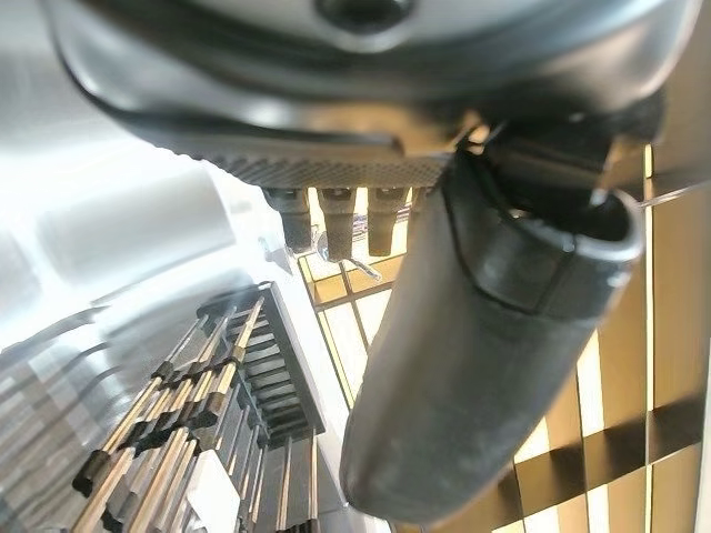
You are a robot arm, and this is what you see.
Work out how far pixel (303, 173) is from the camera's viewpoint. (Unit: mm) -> 77 mm
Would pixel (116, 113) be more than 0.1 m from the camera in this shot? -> no
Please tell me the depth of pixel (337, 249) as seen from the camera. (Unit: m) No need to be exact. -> 0.14 m
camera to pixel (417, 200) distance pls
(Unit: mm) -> 104 mm
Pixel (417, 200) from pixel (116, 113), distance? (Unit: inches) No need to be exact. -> 3 in
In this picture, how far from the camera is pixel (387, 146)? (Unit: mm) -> 61 mm
